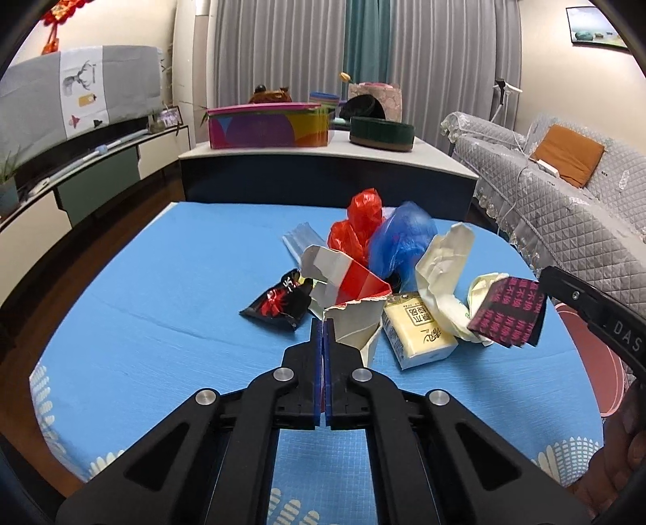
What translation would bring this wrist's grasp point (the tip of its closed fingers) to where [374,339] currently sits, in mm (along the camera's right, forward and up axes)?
(33, 21, -13)

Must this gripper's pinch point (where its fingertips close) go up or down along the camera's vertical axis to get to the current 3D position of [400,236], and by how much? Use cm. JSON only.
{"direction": "up", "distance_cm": 5.9}

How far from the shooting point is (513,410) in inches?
5.79

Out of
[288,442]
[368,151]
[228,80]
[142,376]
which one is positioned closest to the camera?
[288,442]

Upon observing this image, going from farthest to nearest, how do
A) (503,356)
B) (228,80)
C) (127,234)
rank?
(228,80)
(127,234)
(503,356)

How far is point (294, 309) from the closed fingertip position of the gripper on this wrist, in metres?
0.101

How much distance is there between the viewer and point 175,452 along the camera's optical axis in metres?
0.045

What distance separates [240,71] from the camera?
165.7 centimetres

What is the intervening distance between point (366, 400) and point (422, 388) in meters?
0.145

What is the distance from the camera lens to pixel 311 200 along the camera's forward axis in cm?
44.0

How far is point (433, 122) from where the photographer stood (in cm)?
181.4

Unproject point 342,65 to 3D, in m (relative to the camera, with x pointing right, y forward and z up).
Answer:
(0.165, 1.609, 1.670)

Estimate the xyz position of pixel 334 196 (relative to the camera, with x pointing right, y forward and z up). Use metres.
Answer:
(0.020, 0.431, 0.120)

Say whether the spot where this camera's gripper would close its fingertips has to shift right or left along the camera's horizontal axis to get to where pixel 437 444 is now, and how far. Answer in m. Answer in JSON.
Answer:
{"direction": "right", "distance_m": 0.031}

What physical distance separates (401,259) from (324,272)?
77 mm

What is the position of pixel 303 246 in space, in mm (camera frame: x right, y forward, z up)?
(-27, 326, 22)

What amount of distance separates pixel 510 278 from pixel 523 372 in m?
0.111

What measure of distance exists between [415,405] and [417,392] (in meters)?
0.133

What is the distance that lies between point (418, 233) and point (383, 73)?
2.138m

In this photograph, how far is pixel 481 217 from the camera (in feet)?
3.970

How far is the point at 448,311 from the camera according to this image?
0.204 metres

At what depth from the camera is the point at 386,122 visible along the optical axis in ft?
1.422

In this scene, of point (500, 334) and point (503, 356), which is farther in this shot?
point (503, 356)

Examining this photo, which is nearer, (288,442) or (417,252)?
(288,442)

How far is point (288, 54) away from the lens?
1.566 metres

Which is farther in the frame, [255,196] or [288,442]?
[255,196]

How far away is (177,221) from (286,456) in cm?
40.2
